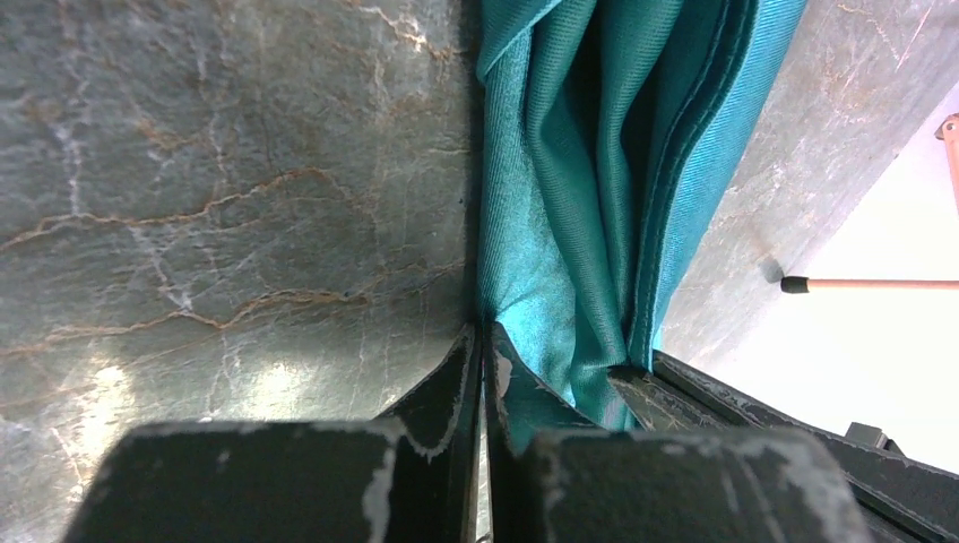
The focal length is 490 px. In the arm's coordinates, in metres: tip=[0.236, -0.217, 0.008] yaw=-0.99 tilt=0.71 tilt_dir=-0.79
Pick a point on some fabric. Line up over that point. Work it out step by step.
Fabric: at (628, 82)
Going straight down, the gripper lands at: (475, 329)
Gap right in the image: about 0.026 m
Gap up in the image: about 0.076 m
Image right, in the arm's axes = (cos(yaw), sin(yaw)) = (cos(-0.99), sin(-0.99)) = (0.549, -0.836)
Image up, in the arm's axes = (-sin(yaw), cos(yaw)) = (0.836, 0.549)
Move = gap right * image right + gap up * image up = 0.026 * (0.549, -0.836) + 0.076 * (0.836, 0.549) = (0.078, 0.020) m
New position = tip + move = (0.236, -0.217) + (0.078, 0.020) = (0.314, -0.197) m
Length of the move = sqrt(0.078^2 + 0.020^2) = 0.081 m
Already lined up (within 0.02 m)? 0.081 >= 0.02, so no
